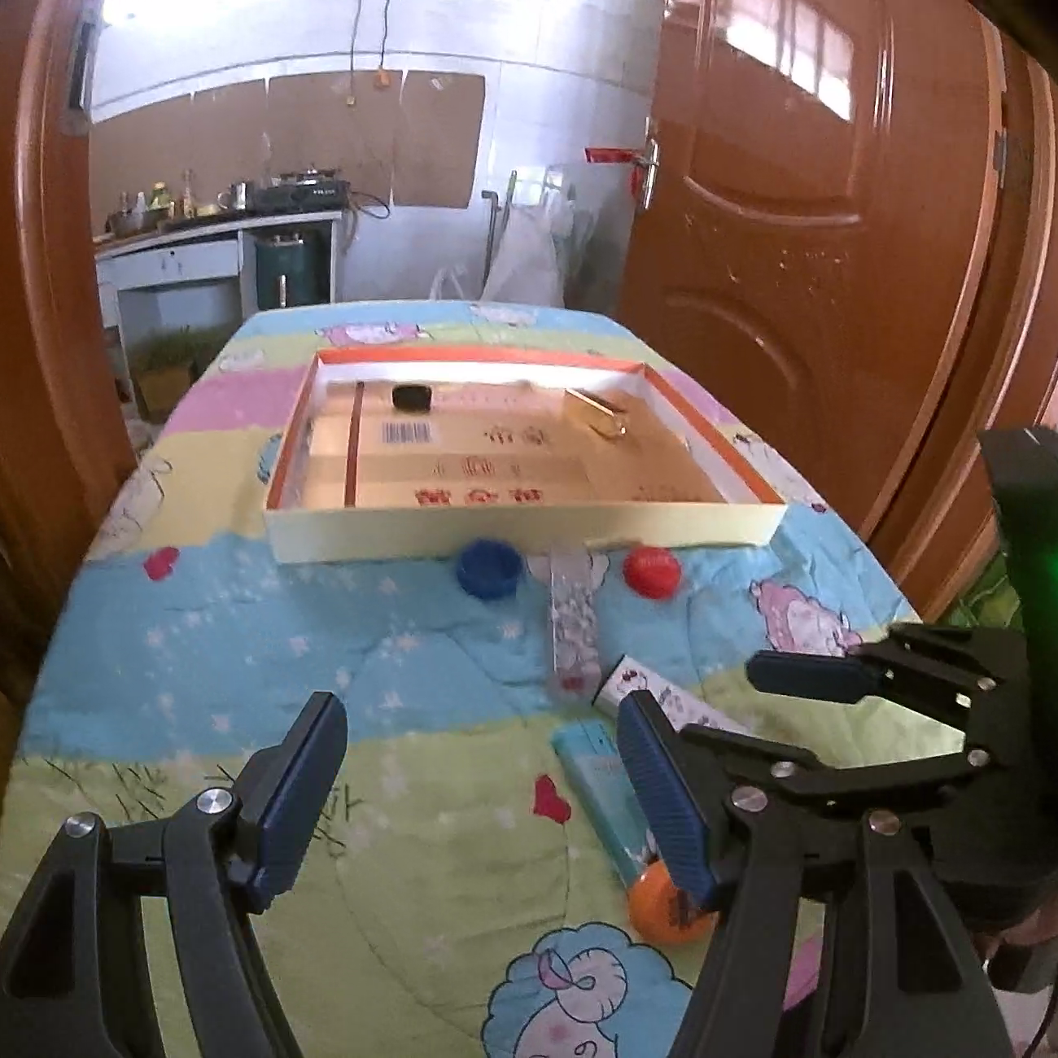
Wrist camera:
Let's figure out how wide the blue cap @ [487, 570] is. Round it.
3 cm
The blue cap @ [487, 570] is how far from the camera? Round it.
24 cm
